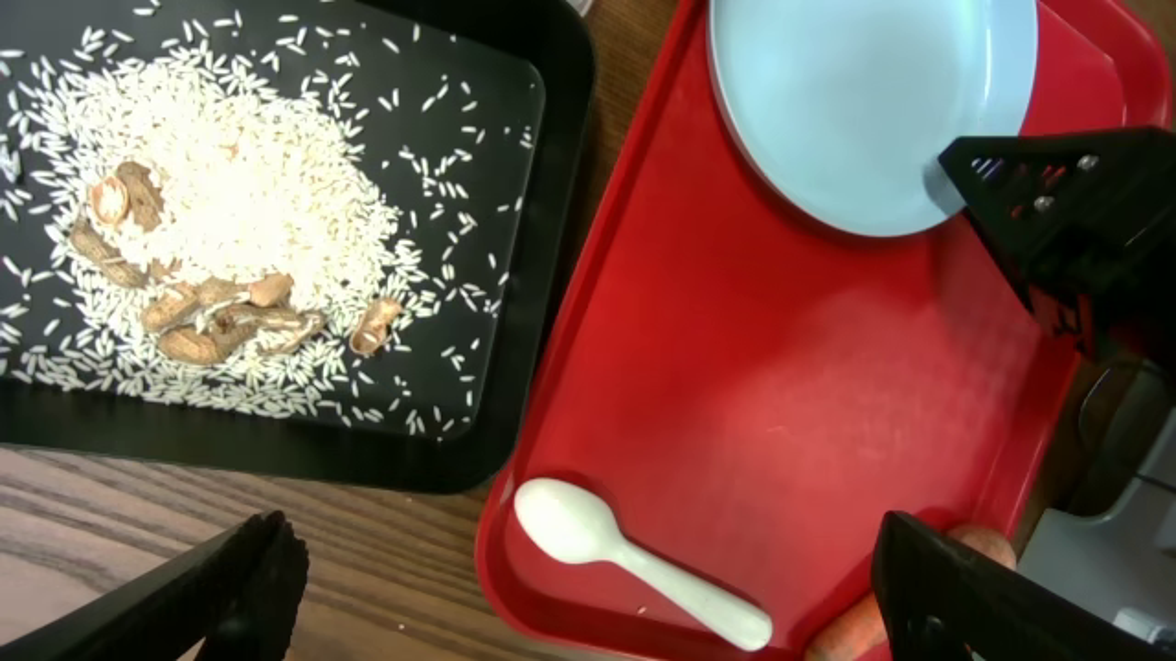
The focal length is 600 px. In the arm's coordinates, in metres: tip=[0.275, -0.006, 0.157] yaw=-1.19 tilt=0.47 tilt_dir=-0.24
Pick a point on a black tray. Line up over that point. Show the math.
Black tray: pixel (533, 28)
Where the gripper would land: (476, 381)
Error right in the image ≈ 0.020 m
Error up in the image ≈ 0.139 m
Image right, in the arm's axes = (cos(yaw), sin(yaw)) = (cos(-1.19), sin(-1.19)) = (0.372, -0.928)
Image up, in the arm's axes = (-sin(yaw), cos(yaw)) = (0.928, 0.372)
Move = error right × image right + error up × image up = 0.020 × (0.372, -0.928) + 0.139 × (0.928, 0.372) = (0.136, 0.033) m
Goal = tip + move = (0.275, -0.006) + (0.136, 0.033) = (0.411, 0.027) m
Length of the move = √(0.136² + 0.033²) = 0.140 m
Already lined up (within 0.02 m)? 0.140 ≥ 0.02, so no
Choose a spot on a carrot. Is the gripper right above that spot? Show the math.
Carrot: pixel (855, 623)
Where the gripper would land: (476, 381)
Error right in the image ≈ 0.196 m
Error up in the image ≈ -0.135 m
Image right, in the arm's axes = (cos(yaw), sin(yaw)) = (cos(-1.19), sin(-1.19)) = (0.372, -0.928)
Image up, in the arm's axes = (-sin(yaw), cos(yaw)) = (0.928, 0.372)
Move = error right × image right + error up × image up = 0.196 × (0.372, -0.928) + (-0.135) × (0.928, 0.372) = (-0.052, -0.232) m
Goal = tip + move = (0.275, -0.006) + (-0.052, -0.232) = (0.223, -0.238) m
Length of the move = √((-0.052)² + (-0.232)²) = 0.238 m
Lined up (within 0.02 m)? 0.238 ≥ 0.02, so no
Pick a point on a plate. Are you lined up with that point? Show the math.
Plate: pixel (859, 81)
Where the gripper would land: (476, 381)
Error right in the image ≈ 0.185 m
Error up in the image ≈ 0.142 m
Image right, in the arm's axes = (cos(yaw), sin(yaw)) = (cos(-1.19), sin(-1.19)) = (0.372, -0.928)
Image up, in the arm's axes = (-sin(yaw), cos(yaw)) = (0.928, 0.372)
Move = error right × image right + error up × image up = 0.185 × (0.372, -0.928) + 0.142 × (0.928, 0.372) = (0.201, -0.119) m
Goal = tip + move = (0.275, -0.006) + (0.201, -0.119) = (0.476, -0.125) m
Length of the move = √(0.201² + (-0.119)²) = 0.234 m
Lined up (within 0.02 m)? 0.234 ≥ 0.02, so no
